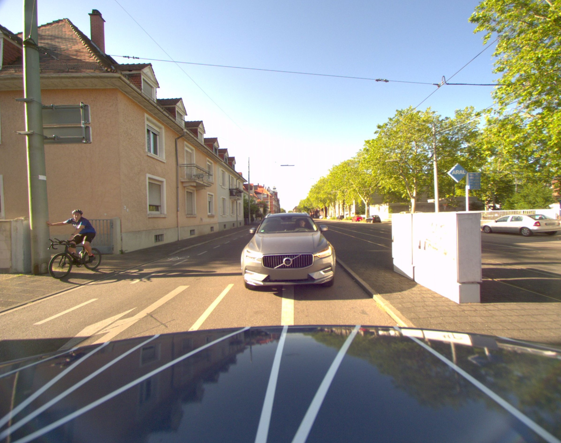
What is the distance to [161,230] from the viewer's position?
491 inches

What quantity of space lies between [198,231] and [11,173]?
9.80 metres

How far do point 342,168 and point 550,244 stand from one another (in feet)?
120

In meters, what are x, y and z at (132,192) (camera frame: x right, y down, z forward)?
(-6.95, -1.38, 10.22)

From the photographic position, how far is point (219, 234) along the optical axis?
66.5 feet

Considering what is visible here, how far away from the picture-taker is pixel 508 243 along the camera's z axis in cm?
1027

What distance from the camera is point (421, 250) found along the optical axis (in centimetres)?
394

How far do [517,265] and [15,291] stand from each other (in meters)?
12.9

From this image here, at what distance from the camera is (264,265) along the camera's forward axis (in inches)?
149

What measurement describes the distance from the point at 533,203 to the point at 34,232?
3453 cm

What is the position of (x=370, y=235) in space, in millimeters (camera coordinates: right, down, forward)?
(6426, 990, 14997)

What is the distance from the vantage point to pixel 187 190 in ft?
52.4

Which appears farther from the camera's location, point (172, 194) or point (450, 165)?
point (450, 165)

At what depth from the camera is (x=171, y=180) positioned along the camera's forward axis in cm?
1358

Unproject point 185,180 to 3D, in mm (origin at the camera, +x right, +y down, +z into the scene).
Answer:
(-6358, -2771, 14482)

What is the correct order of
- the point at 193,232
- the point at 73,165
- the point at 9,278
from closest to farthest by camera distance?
the point at 9,278 → the point at 73,165 → the point at 193,232

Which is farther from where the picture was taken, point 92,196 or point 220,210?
point 220,210

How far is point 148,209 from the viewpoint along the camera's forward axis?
457 inches

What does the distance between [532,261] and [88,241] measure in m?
13.4

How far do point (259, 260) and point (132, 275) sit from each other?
5.30 m

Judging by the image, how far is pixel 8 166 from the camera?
949 cm

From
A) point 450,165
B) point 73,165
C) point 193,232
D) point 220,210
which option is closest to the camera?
point 73,165

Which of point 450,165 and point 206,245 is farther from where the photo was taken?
point 450,165
